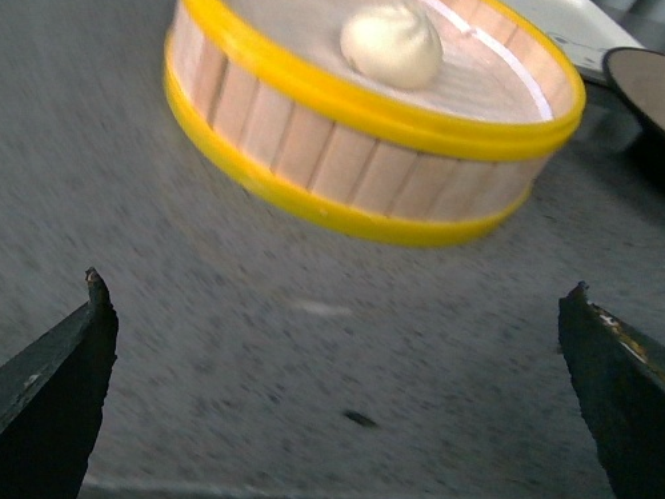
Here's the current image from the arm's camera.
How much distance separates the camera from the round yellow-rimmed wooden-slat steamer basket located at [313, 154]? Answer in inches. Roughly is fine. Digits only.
8
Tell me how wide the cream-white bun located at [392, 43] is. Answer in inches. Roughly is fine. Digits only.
2
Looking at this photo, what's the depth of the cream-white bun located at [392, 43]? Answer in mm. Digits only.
274
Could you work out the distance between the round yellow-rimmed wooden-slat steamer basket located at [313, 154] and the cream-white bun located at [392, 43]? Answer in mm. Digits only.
97
